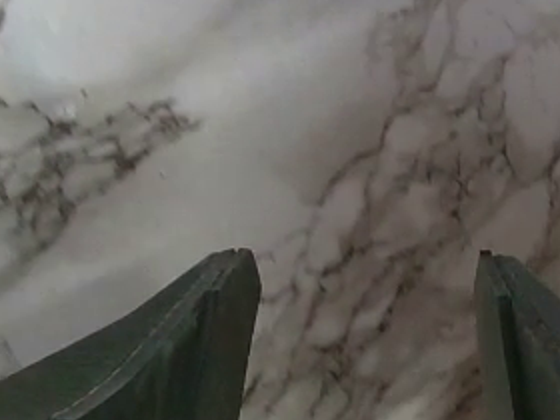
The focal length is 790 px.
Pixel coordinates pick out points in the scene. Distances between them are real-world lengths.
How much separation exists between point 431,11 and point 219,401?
0.205 meters

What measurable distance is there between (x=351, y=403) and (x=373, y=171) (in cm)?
7.6

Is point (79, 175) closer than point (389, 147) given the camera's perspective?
Yes

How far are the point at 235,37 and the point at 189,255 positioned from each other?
68 millimetres

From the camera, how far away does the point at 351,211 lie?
0.255m

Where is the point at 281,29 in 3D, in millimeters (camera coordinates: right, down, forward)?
(1, -57, 249)

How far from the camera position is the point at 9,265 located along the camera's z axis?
0.635ft

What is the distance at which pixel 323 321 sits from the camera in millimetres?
243

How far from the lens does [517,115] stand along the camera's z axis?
314 millimetres

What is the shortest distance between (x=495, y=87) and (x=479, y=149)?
3.0 cm

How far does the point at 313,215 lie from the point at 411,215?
0.043 m

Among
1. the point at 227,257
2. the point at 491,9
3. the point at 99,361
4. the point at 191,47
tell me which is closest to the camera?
the point at 99,361

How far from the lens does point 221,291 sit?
5.07 inches

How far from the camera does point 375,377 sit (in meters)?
0.251

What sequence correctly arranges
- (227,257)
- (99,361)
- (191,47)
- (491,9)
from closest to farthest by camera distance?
(99,361)
(227,257)
(191,47)
(491,9)

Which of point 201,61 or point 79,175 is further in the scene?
point 201,61

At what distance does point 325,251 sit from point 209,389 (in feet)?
0.415

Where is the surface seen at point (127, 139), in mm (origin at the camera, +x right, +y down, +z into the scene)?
(-40, -19, 214)

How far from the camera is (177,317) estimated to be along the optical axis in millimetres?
112

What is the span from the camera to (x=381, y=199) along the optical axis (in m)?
0.264

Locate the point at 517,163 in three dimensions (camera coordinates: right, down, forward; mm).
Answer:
(96, -19, 309)

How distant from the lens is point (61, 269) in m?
0.200

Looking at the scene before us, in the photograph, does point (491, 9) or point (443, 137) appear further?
point (491, 9)
